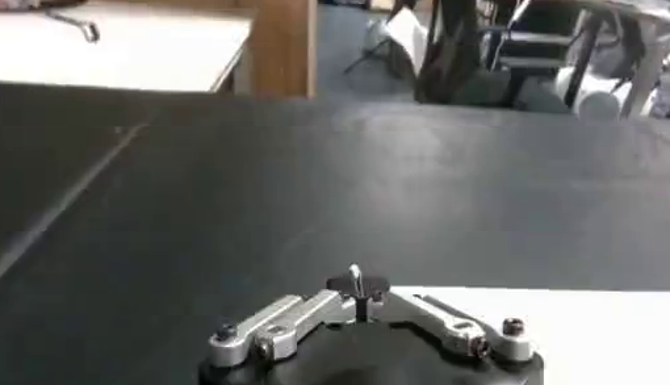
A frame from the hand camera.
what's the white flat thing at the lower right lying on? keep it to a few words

on the dark table

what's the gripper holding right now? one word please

nothing

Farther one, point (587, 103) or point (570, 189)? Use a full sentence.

Of the pair point (587, 103) and point (570, 189), the one farther out is point (587, 103).

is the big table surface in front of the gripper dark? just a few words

yes, it's dark

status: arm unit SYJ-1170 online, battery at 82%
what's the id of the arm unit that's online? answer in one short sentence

the arm unit's id is SYJ-1170.

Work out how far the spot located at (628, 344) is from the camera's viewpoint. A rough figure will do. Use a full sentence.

From the lens, the spot located at (628, 344) is about 23 cm away.

